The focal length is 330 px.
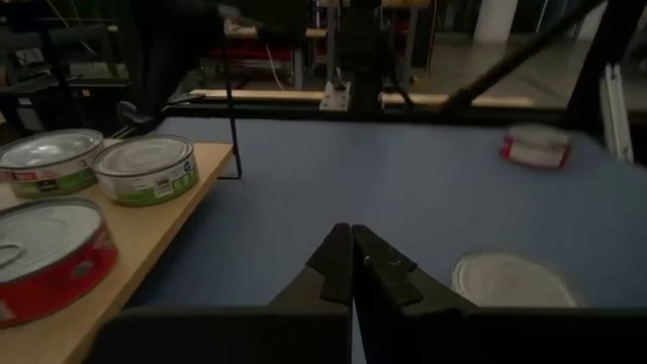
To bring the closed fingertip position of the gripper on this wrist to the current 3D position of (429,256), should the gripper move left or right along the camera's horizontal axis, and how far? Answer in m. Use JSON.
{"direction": "right", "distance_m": 0.084}

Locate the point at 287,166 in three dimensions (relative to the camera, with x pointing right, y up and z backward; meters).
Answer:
(-0.051, 0.025, -0.441)

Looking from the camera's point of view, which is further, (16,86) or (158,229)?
(16,86)

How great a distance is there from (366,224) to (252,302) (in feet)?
0.455

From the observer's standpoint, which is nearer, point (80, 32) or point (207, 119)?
point (207, 119)

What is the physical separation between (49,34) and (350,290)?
4019 mm

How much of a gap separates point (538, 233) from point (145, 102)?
36.9 cm

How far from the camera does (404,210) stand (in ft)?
1.174

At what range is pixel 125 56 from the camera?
220mm

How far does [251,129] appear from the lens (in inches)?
21.64

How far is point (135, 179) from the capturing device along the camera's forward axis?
27.3 cm

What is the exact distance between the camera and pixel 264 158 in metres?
0.462

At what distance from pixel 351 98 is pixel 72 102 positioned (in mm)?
2179

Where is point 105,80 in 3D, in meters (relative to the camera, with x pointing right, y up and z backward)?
(-1.402, 0.666, -2.063)

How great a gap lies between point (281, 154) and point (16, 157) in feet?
0.927

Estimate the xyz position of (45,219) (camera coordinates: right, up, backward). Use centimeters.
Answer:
(-19.1, -2.4, -22.1)

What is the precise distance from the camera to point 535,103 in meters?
0.622

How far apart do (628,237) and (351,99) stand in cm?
41.6

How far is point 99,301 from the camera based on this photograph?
20.0 cm

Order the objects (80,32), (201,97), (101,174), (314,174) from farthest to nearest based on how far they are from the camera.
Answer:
(80,32), (201,97), (314,174), (101,174)

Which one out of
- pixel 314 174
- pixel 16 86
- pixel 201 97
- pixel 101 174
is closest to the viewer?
pixel 101 174

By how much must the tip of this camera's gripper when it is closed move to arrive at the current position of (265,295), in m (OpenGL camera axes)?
(-0.058, -0.069, -0.149)

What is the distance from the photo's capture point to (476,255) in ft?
0.829

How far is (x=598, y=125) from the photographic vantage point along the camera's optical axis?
0.521 m

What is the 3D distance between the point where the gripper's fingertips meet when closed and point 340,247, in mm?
25

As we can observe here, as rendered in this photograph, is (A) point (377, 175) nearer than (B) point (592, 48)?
Yes

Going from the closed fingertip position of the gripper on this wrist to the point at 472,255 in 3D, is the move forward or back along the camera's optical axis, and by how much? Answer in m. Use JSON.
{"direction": "forward", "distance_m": 0.143}
